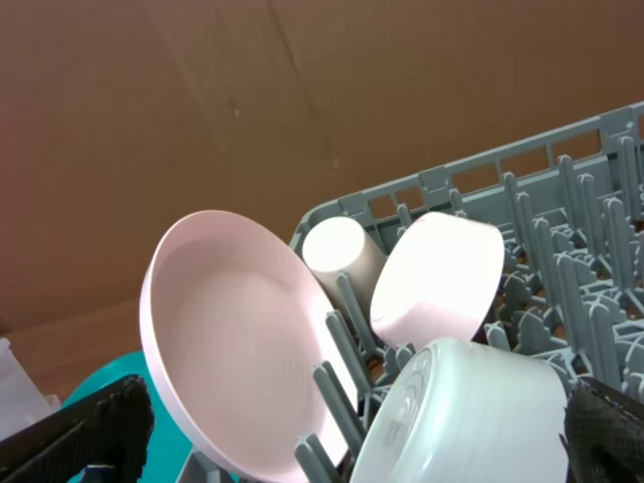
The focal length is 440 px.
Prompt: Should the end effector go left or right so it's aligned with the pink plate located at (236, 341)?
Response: left

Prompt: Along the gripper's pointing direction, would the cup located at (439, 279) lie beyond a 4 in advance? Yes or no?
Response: yes

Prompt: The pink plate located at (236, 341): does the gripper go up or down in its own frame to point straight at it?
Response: down

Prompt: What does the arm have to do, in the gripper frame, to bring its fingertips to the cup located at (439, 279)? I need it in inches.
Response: right by 2.0 in, down by 2.6 in and forward by 6.7 in

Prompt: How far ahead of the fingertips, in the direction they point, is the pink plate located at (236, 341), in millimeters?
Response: 170 mm

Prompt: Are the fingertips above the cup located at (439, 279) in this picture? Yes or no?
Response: no

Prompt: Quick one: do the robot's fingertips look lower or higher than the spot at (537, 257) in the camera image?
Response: lower

